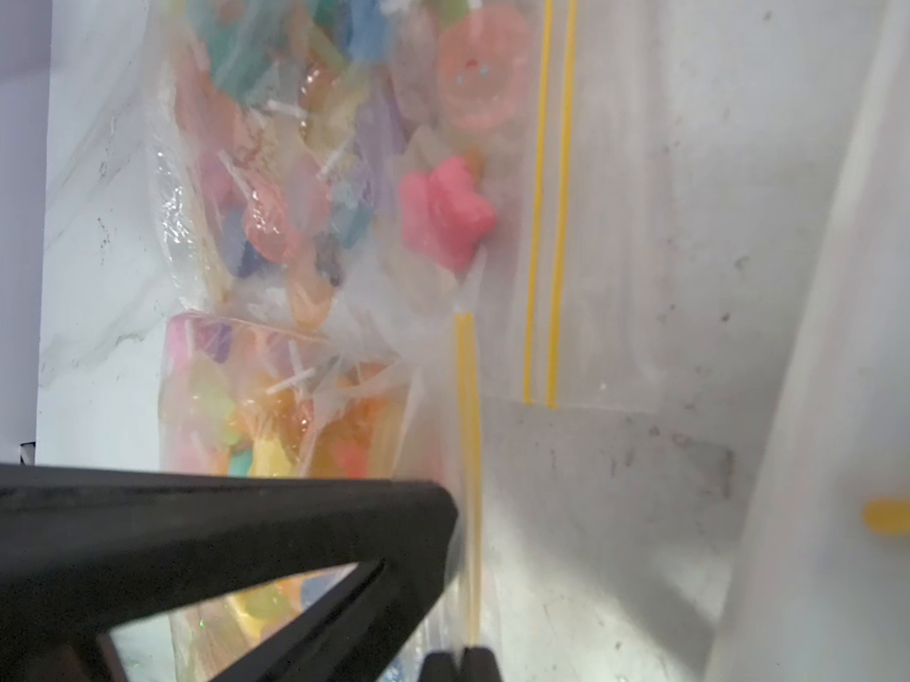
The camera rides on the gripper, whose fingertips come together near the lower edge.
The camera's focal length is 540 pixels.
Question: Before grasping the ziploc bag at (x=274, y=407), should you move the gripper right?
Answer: No

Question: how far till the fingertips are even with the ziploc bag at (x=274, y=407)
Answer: Approximately 89 mm.

